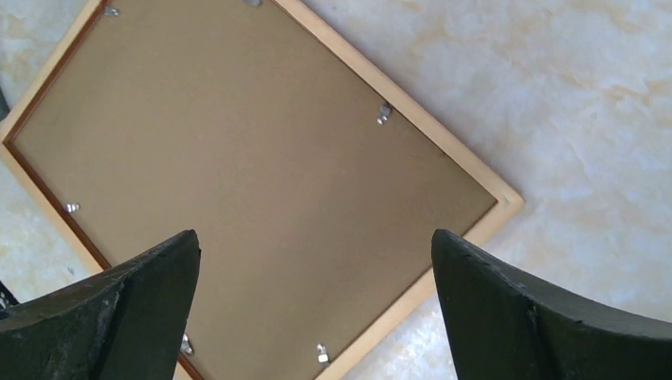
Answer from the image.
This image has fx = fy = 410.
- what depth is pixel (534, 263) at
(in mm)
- 327 mm.
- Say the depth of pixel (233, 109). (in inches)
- 15.1 in.
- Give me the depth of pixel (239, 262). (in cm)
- 38.5 cm.
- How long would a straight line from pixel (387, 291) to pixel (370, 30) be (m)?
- 0.226 m.
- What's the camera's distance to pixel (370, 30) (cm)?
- 35.6 cm.
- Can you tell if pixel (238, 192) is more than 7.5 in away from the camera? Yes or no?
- Yes.
